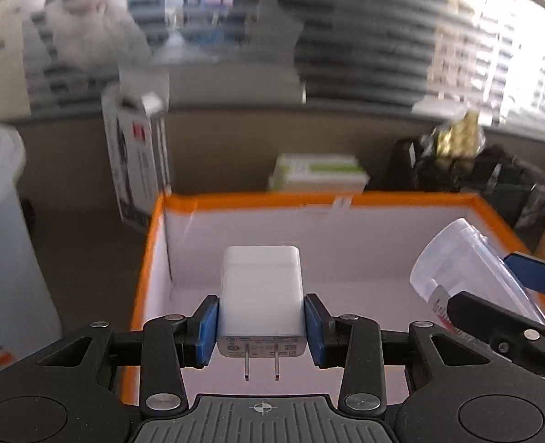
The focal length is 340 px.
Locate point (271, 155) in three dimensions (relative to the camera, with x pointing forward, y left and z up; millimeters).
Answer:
(379, 1, 74)

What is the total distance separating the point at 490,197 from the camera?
34.0cm

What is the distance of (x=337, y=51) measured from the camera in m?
0.323

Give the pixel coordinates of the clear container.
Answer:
[474, 270]

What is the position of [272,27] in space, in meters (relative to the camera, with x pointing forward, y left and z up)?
(0.300, -0.001, 0.193)

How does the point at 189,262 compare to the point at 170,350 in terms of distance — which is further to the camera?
the point at 189,262

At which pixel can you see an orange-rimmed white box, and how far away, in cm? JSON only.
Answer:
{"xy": [309, 199], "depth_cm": 25.9}

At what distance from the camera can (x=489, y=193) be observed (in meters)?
0.334

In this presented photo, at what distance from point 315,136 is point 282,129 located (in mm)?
39

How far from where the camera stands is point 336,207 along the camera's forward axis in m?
0.267

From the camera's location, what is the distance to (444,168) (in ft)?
1.177

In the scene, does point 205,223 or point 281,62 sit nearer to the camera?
point 205,223

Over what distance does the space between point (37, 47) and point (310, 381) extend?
41.6 cm

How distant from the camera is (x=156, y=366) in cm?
7.4

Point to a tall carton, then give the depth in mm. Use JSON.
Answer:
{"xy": [135, 161], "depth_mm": 301}

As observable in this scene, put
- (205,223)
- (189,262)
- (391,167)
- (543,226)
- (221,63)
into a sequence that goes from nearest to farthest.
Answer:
(205,223) < (189,262) < (221,63) < (391,167) < (543,226)

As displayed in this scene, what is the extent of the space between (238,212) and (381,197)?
11.6 cm

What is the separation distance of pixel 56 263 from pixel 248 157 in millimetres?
245

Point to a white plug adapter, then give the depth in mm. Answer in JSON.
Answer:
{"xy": [260, 297], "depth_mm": 145}

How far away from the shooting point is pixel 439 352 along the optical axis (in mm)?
76

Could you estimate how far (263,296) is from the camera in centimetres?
14.6
